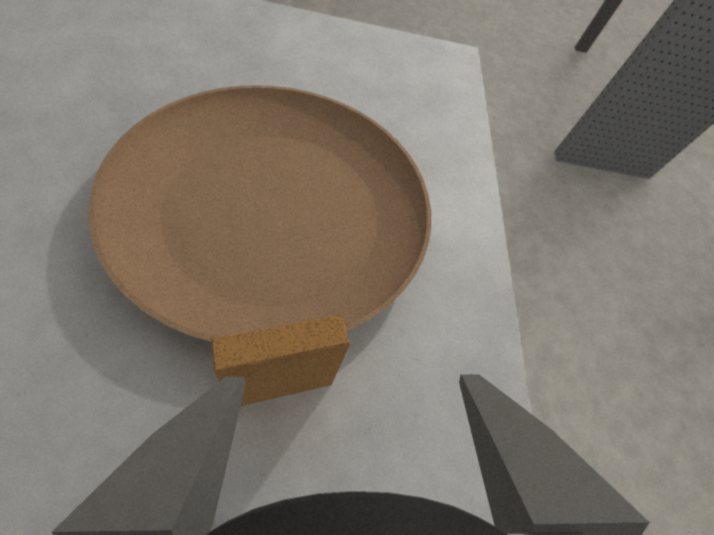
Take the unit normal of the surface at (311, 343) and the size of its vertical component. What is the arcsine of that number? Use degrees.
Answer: 90°
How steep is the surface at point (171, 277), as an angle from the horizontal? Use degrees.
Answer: 24°
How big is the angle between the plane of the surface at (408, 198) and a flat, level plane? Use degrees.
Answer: 36°
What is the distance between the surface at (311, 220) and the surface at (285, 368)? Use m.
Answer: 0.146 meters
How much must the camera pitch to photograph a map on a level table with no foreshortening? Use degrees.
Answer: 32°
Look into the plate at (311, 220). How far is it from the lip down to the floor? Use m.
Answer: 0.024 meters
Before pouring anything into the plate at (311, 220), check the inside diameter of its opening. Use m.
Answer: 0.232 meters
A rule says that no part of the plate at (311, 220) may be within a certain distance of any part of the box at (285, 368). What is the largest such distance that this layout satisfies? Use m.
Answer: 0.006 meters
